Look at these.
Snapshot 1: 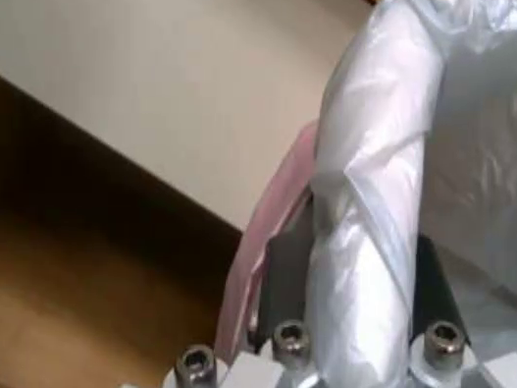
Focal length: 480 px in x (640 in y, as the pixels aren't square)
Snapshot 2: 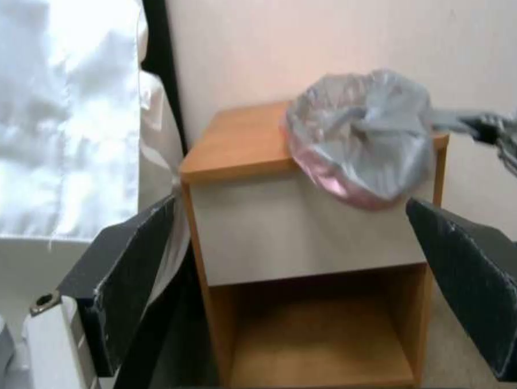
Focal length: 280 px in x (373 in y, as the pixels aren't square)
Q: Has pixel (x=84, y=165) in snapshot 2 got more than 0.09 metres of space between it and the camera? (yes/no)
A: Yes.
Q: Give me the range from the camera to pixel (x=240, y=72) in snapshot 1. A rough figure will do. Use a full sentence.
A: The camera sees pixel (x=240, y=72) in snapshot 1 at a depth of 0.30 metres.
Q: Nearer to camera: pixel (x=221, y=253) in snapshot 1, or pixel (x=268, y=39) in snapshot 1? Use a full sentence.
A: Comparing pixel (x=221, y=253) in snapshot 1 and pixel (x=268, y=39) in snapshot 1, the smaller distance from the camera belongs to pixel (x=268, y=39) in snapshot 1.
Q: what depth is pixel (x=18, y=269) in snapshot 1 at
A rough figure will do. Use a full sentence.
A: The z-distance from the camera to pixel (x=18, y=269) in snapshot 1 is 0.49 metres.
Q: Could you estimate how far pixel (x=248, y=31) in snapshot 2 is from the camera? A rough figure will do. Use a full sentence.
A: The distance between the lens and pixel (x=248, y=31) in snapshot 2 is 0.66 metres.
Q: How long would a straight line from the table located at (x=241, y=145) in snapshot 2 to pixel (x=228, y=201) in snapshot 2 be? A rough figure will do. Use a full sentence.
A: Between the table located at (x=241, y=145) in snapshot 2 and pixel (x=228, y=201) in snapshot 2, the distance is 0.08 metres.
